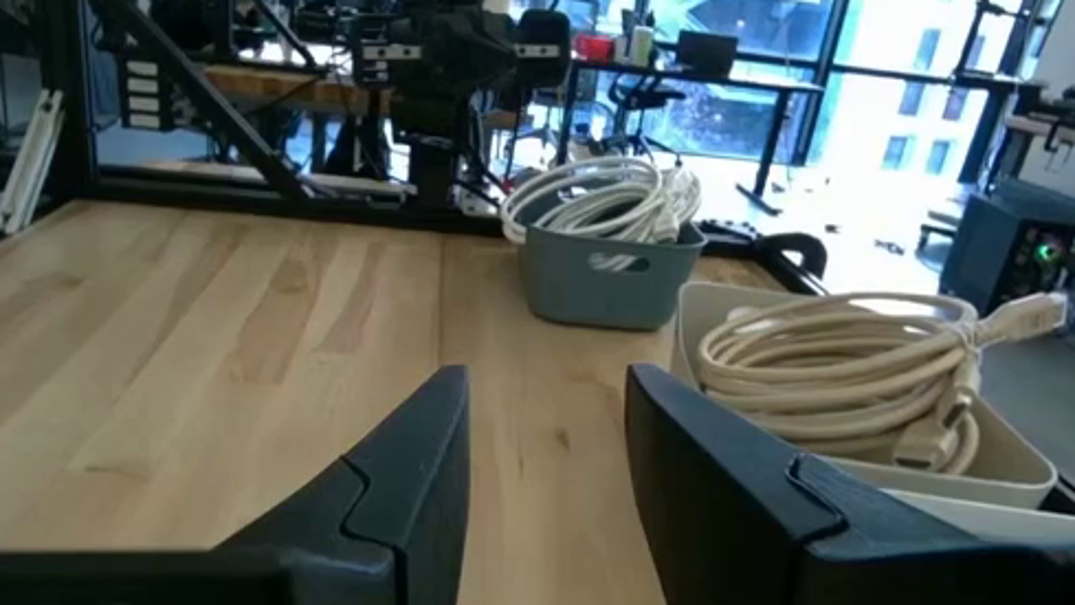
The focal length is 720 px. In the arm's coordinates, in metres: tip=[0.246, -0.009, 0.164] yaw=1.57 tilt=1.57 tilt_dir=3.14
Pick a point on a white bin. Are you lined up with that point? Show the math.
White bin: at (869, 386)
Spot straight below the gripper: below the picture
Gap right in the picture: about 0.167 m
Gap up in the picture: about 0.189 m
Picture right, in the arm's axes = (cos(yaw), sin(yaw)) = (cos(1.57), sin(1.57)) = (0.001, 1.000)
Picture up, in the arm's axes = (-sin(yaw), cos(yaw)) = (-1.000, 0.001)
Move = gap right * picture right + gap up * picture up = 0.167 * (0.001, 1.000) + 0.189 * (-1.000, 0.001) = (-0.189, 0.167) m
New position = tip + move = (0.246, -0.009) + (-0.189, 0.167) = (0.057, 0.158) m
Length of the move = sqrt((-0.189)^2 + 0.167^2) = 0.252 m
Lined up (within 0.02 m)? 0.252 >= 0.02, so no
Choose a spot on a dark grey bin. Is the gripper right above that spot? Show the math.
Dark grey bin: at (607, 251)
Spot straight below the gripper: below the picture
Gap right in the picture: about 0.085 m
Gap up in the picture: about 0.421 m
Picture right, in the arm's axes = (cos(yaw), sin(yaw)) = (cos(1.57), sin(1.57)) = (0.001, 1.000)
Picture up, in the arm's axes = (-sin(yaw), cos(yaw)) = (-1.000, 0.001)
Move = gap right * picture right + gap up * picture up = 0.085 * (0.001, 1.000) + 0.421 * (-1.000, 0.001) = (-0.421, 0.085) m
New position = tip + move = (0.246, -0.009) + (-0.421, 0.085) = (-0.175, 0.076) m
Length of the move = sqrt((-0.421)^2 + 0.085^2) = 0.429 m
Lined up (within 0.02 m)? 0.429 >= 0.02, so no
